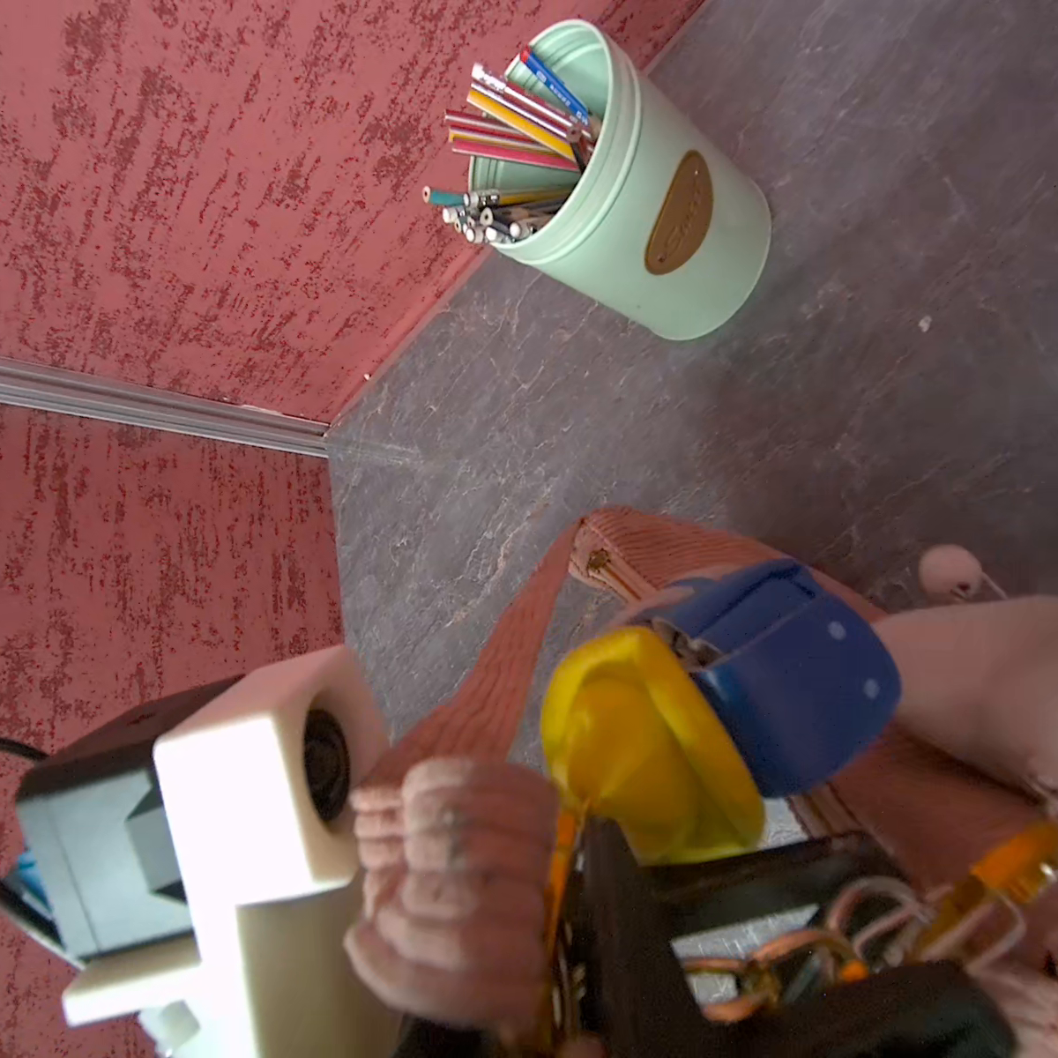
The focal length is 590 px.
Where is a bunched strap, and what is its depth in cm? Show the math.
Pixel: (453, 880)
Edges: (363, 887), (543, 900)
Span in pixels = √((543 − 363)² + (900 − 887)²) = 180 px
Physical span ≈ 2.4 cm
Distance = focal length × physical span / span in pixels = 590 × 2.4 / 180 = 7.9 cm
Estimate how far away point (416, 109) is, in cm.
47.6
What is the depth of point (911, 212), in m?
0.314
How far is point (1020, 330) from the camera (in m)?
0.277
